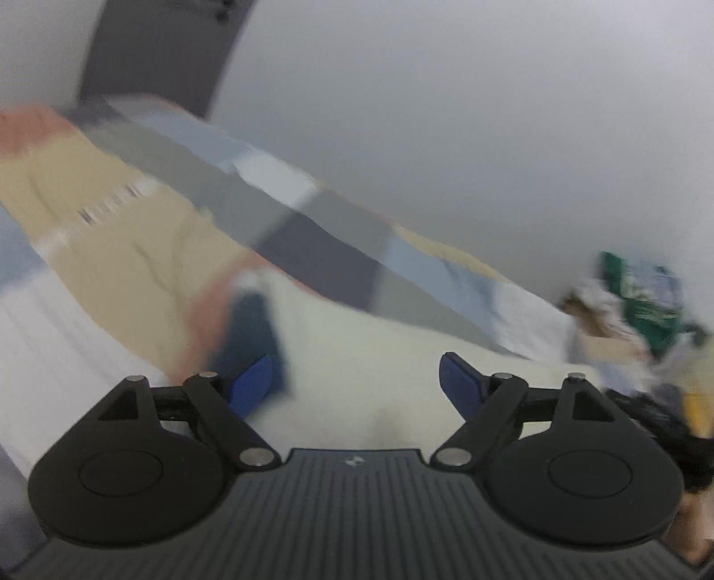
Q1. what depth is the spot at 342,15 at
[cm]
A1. About 91.3 cm.

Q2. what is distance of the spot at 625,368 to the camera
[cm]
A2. About 68.5 cm.

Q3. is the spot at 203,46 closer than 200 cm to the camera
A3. Yes.

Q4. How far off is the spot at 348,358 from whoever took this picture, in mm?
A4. About 351 mm.

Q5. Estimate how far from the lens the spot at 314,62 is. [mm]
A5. About 1018 mm.

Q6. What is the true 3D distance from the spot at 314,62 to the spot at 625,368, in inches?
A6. About 56.5 in.

